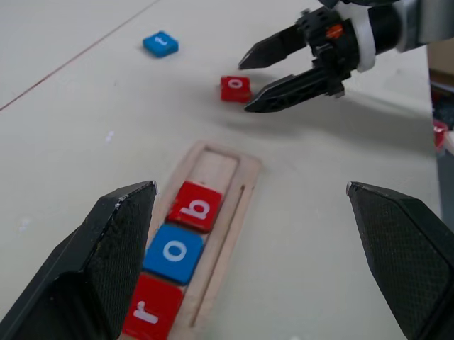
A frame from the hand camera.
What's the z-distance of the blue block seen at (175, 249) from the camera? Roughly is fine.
Maybe 18 centimetres.
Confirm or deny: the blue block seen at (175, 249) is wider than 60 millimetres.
no
